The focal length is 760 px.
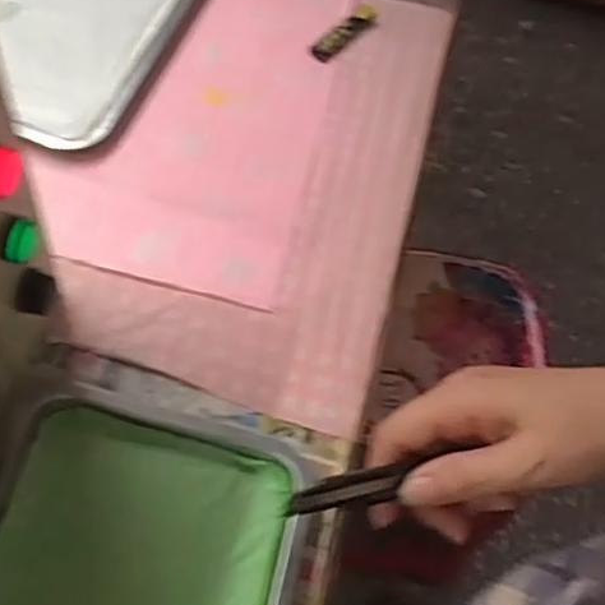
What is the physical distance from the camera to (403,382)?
0.876m

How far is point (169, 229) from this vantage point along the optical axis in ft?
1.978

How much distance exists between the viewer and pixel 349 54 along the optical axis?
721 millimetres

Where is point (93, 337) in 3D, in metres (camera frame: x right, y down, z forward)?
(-0.159, 0.027, 0.559)

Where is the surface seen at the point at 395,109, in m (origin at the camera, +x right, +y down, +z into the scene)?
(0.079, -0.174, 0.699)

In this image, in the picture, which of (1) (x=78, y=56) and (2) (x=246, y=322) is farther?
(1) (x=78, y=56)

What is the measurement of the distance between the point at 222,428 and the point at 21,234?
197 millimetres

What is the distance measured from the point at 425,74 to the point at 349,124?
0.088 meters

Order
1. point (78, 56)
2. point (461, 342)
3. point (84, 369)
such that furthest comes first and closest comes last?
1. point (461, 342)
2. point (78, 56)
3. point (84, 369)

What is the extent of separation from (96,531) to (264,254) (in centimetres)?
24.7

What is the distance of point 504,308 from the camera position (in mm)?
939

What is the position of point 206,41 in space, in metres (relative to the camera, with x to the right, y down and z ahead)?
(-0.091, -0.241, 0.694)

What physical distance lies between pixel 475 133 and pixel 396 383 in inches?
35.31

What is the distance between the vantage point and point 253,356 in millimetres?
575

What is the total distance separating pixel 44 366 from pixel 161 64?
30.5 centimetres

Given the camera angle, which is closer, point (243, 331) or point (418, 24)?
point (243, 331)

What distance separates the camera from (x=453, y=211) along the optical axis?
1.533 meters

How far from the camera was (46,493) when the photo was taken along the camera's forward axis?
50.8 cm

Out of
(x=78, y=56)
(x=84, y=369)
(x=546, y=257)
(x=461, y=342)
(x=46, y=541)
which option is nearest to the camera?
(x=46, y=541)

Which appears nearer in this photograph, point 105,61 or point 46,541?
point 46,541

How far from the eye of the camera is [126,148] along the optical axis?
2.080ft

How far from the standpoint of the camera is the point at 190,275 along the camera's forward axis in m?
0.592

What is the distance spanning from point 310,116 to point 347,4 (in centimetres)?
13.6
